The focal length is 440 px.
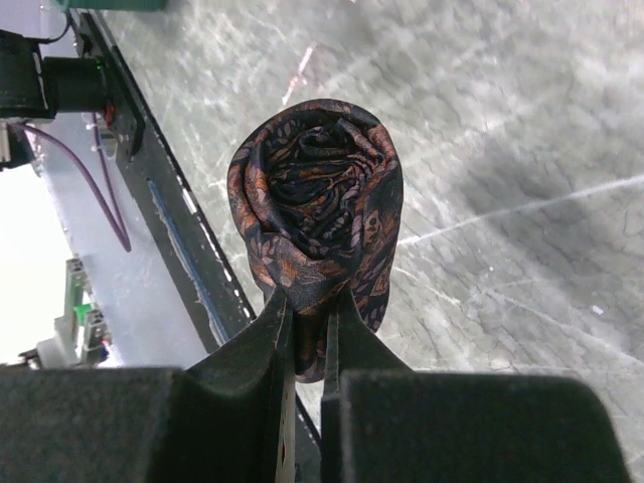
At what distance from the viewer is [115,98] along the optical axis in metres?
0.524

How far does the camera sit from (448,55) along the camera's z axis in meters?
0.205

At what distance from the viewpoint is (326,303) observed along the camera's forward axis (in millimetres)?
118

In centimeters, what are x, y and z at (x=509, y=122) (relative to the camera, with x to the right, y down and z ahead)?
(8.3, -5.3, 19.0)

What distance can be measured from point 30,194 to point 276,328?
3156 mm

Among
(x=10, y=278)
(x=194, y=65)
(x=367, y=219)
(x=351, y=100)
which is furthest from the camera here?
(x=10, y=278)

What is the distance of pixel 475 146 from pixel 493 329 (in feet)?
0.300

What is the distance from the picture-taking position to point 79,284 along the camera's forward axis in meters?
0.927

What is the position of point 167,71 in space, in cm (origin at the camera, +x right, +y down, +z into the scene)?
(-15.1, -16.6, 43.0)

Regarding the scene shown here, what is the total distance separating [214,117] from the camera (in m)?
0.380

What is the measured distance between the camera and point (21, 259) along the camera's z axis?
2.529 meters

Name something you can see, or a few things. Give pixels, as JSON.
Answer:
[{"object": "rolled tie", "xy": [317, 196]}]

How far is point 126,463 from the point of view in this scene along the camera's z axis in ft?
0.097

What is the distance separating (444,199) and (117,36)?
0.468m

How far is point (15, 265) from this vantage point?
98.23 inches

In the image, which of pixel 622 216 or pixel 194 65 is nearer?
pixel 622 216

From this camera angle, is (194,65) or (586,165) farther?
(194,65)

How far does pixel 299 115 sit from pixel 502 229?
115 millimetres
